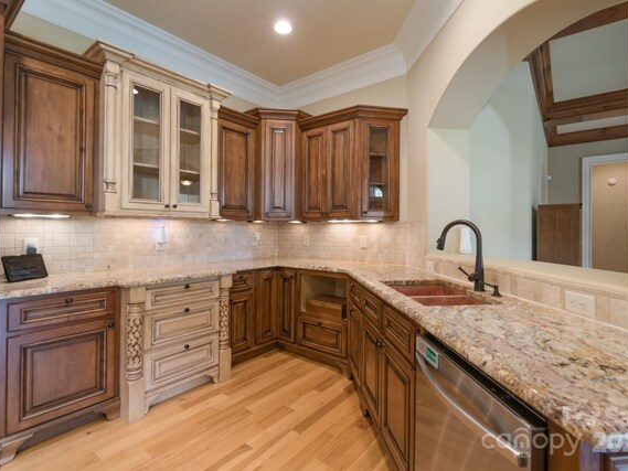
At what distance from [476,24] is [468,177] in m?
1.15

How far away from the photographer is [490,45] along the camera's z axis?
1.78 metres

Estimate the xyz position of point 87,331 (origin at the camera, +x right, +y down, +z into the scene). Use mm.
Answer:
(-1420, 604, 1985)

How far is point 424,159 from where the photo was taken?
260cm

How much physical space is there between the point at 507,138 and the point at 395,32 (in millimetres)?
1496

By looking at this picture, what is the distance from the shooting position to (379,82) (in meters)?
3.17

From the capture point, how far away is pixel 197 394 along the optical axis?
2431mm

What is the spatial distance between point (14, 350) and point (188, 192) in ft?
4.88

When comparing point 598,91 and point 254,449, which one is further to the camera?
point 598,91

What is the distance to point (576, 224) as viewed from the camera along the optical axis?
3.32m

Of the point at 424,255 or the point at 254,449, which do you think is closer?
the point at 254,449

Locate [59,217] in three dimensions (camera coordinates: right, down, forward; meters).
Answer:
(-1.83, -0.13, 2.28)

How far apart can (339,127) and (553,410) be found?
2837 mm

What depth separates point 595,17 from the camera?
7.18 feet

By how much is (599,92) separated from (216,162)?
448 centimetres

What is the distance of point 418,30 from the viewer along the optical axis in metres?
2.55

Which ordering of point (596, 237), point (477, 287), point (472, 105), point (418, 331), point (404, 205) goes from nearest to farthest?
point (418, 331) < point (477, 287) < point (472, 105) < point (404, 205) < point (596, 237)

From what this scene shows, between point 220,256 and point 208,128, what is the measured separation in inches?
51.2

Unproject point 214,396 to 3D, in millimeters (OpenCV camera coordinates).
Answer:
(-760, 1239, 2395)

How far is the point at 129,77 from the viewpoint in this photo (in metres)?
2.29

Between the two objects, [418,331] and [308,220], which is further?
[308,220]

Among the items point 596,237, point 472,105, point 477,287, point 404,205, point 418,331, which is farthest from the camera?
point 596,237

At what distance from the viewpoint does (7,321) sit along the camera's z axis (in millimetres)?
1722
